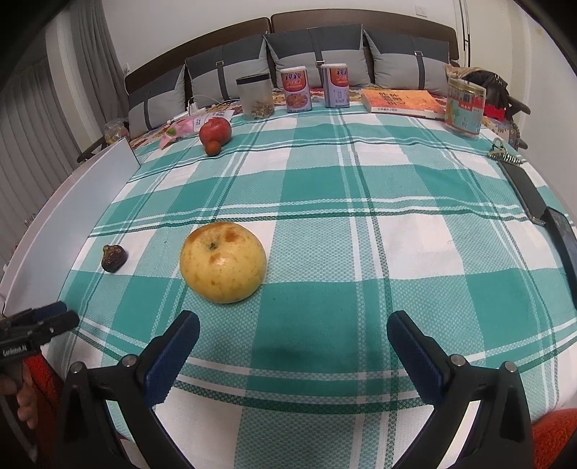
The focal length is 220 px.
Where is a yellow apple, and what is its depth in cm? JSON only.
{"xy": [223, 259], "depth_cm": 14.6}
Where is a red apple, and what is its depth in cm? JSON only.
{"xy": [217, 129], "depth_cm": 36.9}
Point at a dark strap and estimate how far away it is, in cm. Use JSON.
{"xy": [219, 64], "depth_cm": 94.4}
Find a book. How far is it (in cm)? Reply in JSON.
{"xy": [417, 103], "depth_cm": 40.0}
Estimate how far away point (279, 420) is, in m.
0.111
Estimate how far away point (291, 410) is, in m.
0.114
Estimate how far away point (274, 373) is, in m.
0.133
